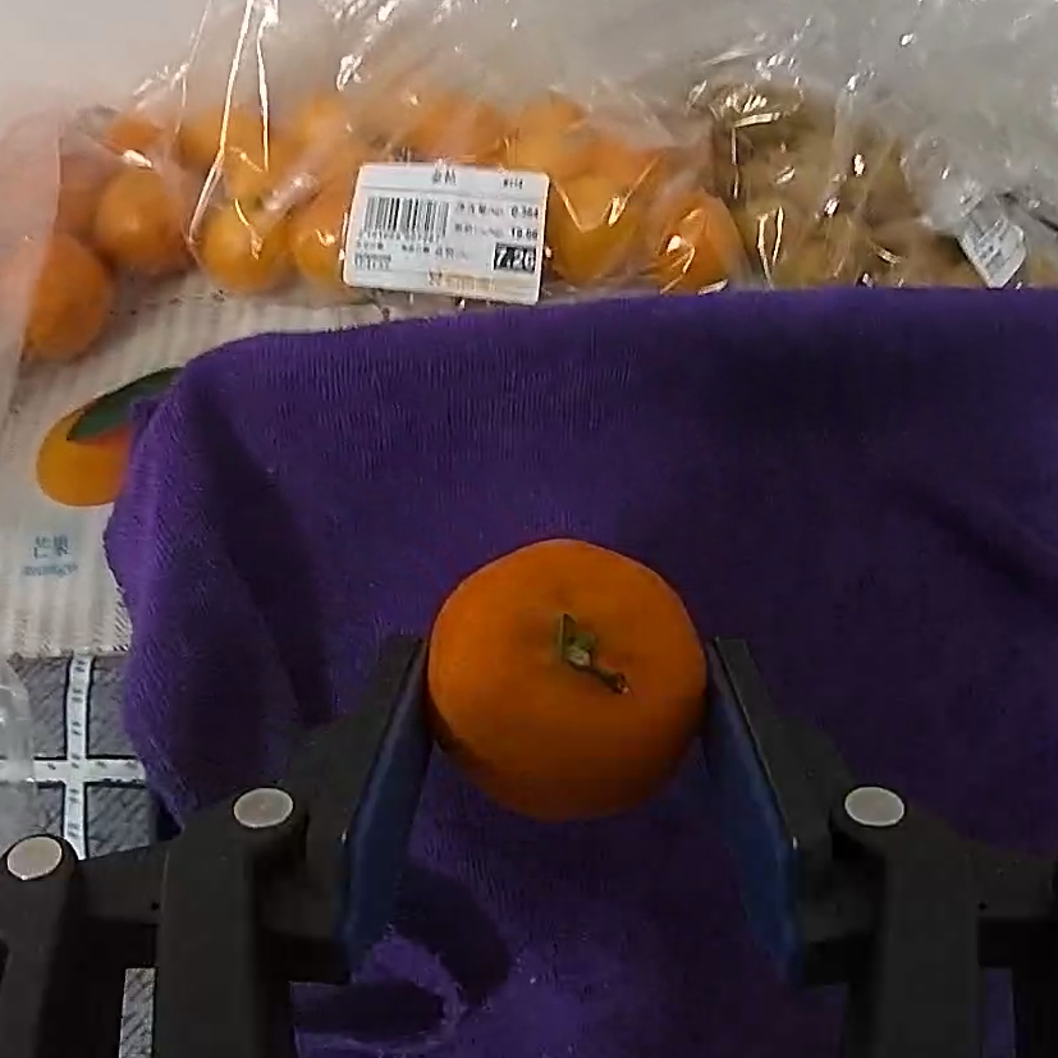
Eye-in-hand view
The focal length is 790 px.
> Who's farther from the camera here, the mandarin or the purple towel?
the purple towel
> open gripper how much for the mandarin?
about 3.9 cm
